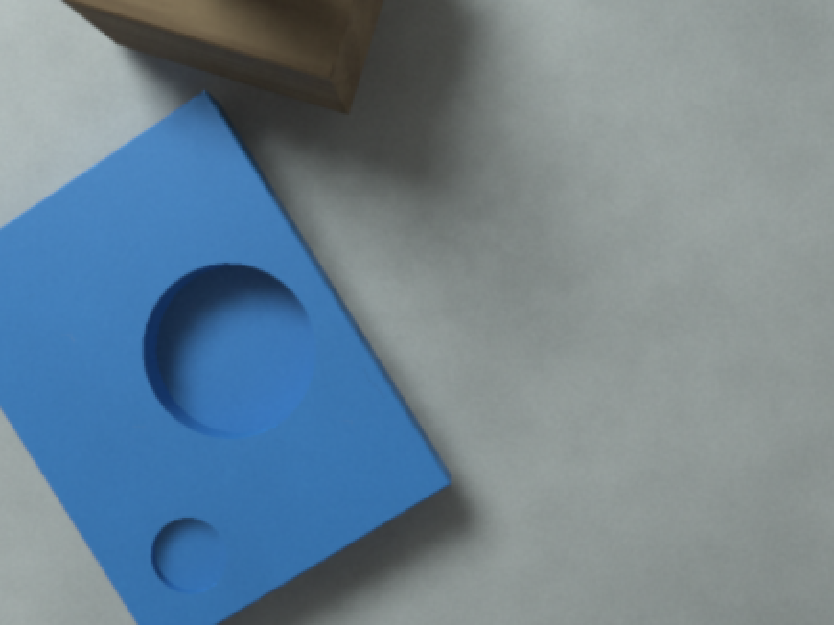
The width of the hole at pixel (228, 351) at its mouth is 4.2 cm.
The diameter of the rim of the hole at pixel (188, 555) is 1.9 cm.
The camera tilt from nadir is 2 deg.
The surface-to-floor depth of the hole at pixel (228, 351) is 1.2 cm.
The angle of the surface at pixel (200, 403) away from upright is 90 deg.
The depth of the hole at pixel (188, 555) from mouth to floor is 0.4 cm.
